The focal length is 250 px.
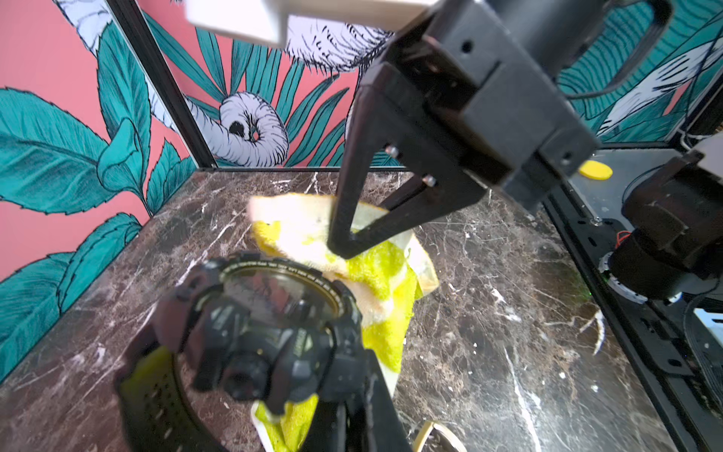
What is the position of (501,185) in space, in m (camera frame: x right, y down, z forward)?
(0.047, -0.010, 0.082)

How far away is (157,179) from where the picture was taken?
54.7 centimetres

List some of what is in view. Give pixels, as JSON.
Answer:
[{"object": "watch", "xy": [273, 312]}]

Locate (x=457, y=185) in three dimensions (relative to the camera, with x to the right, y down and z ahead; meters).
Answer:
(0.042, -0.013, 0.103)

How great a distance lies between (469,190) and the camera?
104 mm

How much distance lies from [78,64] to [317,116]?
0.393m

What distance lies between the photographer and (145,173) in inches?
20.53

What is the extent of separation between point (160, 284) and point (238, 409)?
0.231m

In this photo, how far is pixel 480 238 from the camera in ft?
1.273

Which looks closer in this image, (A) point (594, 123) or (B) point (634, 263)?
(B) point (634, 263)

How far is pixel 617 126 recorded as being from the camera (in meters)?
0.497

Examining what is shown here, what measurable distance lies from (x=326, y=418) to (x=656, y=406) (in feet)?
1.181

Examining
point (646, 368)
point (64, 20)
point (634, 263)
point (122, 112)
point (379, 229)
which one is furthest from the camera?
point (122, 112)

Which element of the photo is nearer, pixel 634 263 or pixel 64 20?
pixel 634 263

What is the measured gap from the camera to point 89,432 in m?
0.264

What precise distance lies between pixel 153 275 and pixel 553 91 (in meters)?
0.511

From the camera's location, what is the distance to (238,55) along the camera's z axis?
495mm

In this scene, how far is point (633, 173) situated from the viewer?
1.467 ft
